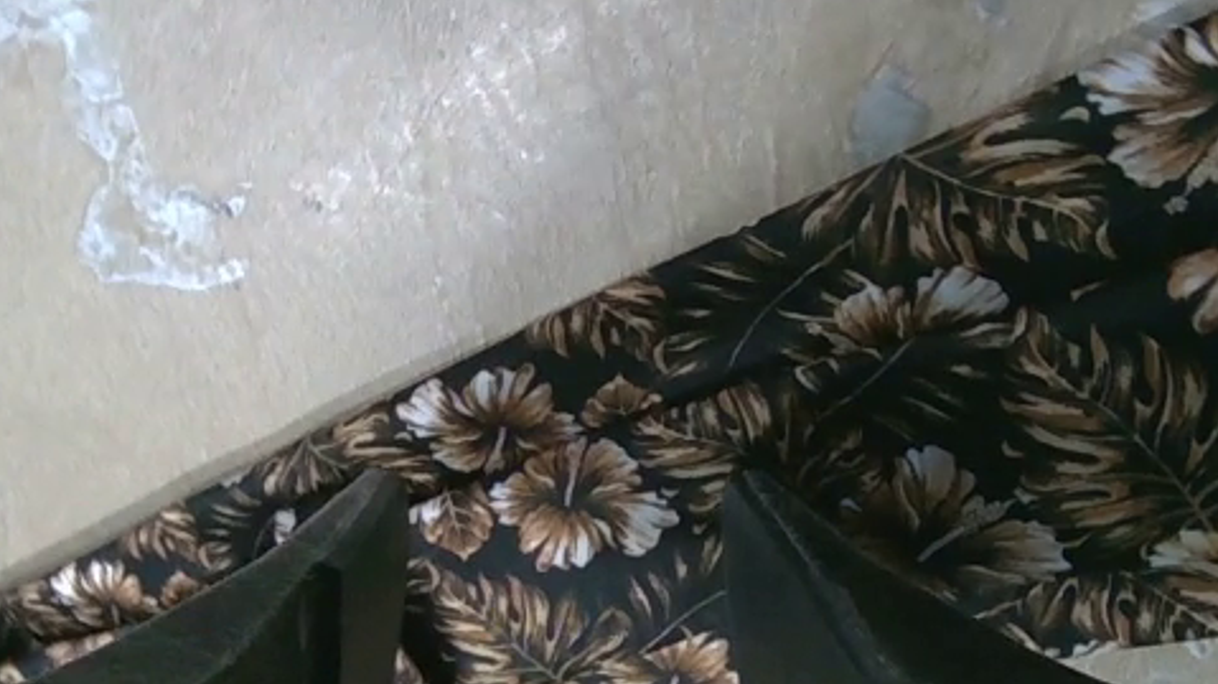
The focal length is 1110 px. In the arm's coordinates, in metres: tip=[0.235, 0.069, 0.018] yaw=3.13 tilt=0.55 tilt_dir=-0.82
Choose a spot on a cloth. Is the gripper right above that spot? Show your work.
Cloth: at (1173, 357)
Where the gripper would land: (594, 457)
Gap right in the image: about 0.069 m
Gap up in the image: about 0.029 m
Image right, in the arm's axes = (cos(yaw), sin(yaw)) = (cos(3.13), sin(3.13)) = (-1.000, 0.012)
Image up, in the arm's axes = (-sin(yaw), cos(yaw)) = (-0.012, -1.000)
Move = gap right * image right + gap up * image up = 0.069 * (-1.000, 0.012) + 0.029 * (-0.012, -1.000) = (-0.069, -0.028) m
Goal = tip + move = (0.235, 0.069) + (-0.069, -0.028) = (0.166, 0.041) m
Length of the move = sqrt((-0.069)^2 + (-0.028)^2) = 0.074 m
Lined up (within 0.02 m)? 0.074 >= 0.02, so no
